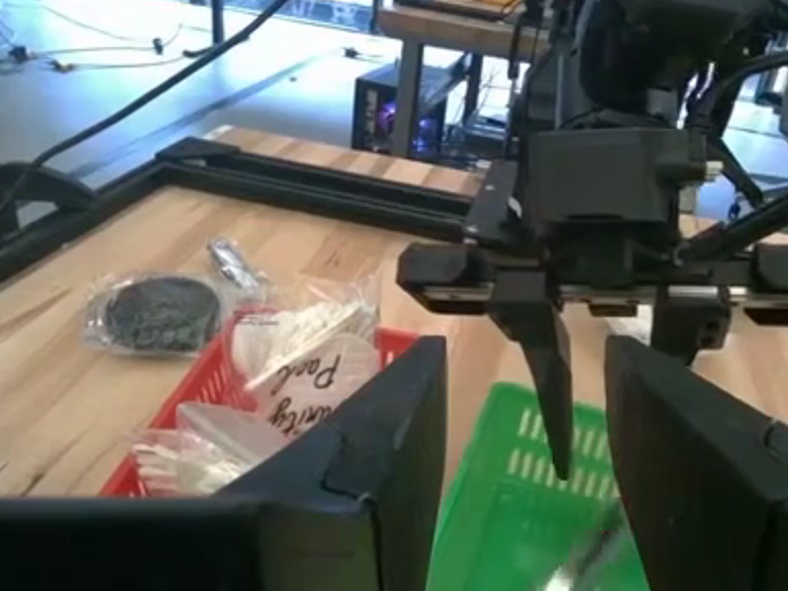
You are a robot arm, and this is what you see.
Which horizontal direction does the red basket located at 205,385 take toward the green basket located at 518,516 in this image, right or left? Return JSON. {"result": "right"}
If the gripper were moved 8 cm forward, would its fingertips pass beyond the red basket located at 205,385? Return JSON. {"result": false}
In the image, is the red basket located at 205,385 up or down from the green basket located at 518,516? Return JSON. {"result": "up"}
